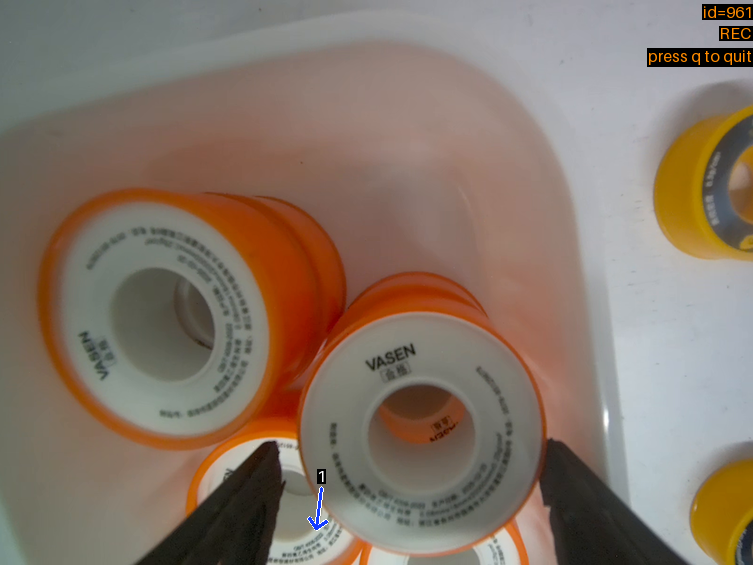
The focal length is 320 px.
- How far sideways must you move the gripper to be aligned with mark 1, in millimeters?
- 42 mm left.
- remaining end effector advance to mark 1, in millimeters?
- 9 mm.
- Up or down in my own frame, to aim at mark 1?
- Down.
